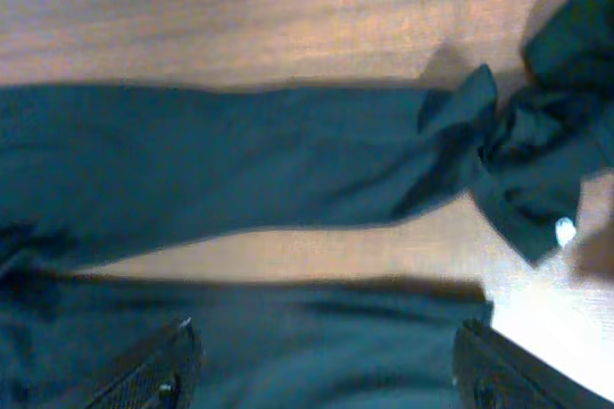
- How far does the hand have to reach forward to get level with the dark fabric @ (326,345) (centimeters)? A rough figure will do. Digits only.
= 17
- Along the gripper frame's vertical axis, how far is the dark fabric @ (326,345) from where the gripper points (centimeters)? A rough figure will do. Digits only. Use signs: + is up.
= -17
